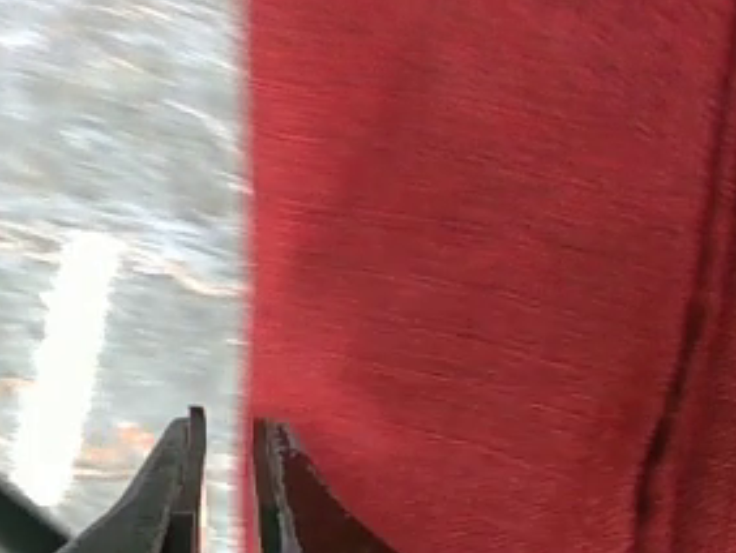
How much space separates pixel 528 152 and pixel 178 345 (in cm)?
8.6

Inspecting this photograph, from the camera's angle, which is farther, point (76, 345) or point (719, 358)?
point (76, 345)

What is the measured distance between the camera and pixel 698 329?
141 millimetres

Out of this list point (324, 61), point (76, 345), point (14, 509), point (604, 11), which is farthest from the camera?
point (14, 509)

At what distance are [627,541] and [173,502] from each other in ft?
0.243

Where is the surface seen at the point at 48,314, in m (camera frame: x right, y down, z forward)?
(-0.069, 0.008, 0.215)

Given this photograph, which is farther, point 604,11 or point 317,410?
point 317,410

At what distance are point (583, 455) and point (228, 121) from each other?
0.261ft

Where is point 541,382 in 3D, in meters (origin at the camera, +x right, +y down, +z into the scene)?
(0.025, 0.016, 0.154)

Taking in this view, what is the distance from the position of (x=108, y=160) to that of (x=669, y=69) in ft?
0.345

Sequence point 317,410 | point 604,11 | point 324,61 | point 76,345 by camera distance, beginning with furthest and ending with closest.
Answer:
point 76,345
point 317,410
point 324,61
point 604,11

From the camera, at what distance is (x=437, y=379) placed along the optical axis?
6.40 inches

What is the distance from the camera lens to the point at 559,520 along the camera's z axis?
0.526 feet

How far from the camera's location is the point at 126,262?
198mm

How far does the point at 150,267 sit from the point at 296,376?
0.039 m

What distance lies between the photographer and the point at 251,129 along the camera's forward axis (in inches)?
6.78

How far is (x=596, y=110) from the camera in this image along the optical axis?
5.47 inches

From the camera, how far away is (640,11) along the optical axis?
13.2 cm

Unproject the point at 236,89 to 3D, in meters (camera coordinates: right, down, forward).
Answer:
(-0.023, -0.031, 0.172)

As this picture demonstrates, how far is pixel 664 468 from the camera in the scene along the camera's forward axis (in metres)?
0.148

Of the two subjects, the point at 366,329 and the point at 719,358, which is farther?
the point at 366,329

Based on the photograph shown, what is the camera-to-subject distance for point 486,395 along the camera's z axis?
0.523 feet

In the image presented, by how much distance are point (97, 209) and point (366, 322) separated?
0.065 metres
